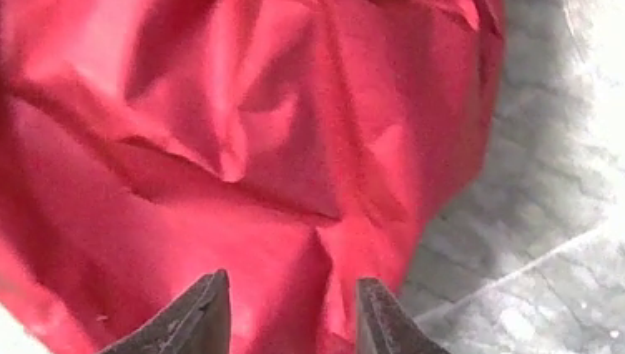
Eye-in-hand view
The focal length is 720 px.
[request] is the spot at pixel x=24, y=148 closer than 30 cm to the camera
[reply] Yes.
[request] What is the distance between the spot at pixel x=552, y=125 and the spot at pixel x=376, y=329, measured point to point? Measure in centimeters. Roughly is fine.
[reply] 10 cm
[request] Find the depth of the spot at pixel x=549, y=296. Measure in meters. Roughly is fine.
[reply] Close to 0.19 m.
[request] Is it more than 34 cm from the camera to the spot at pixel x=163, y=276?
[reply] No.
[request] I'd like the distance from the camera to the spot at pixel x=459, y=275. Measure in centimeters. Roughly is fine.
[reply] Approximately 21 cm.
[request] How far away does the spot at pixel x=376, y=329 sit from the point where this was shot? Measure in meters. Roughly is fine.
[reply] The depth is 0.11 m.
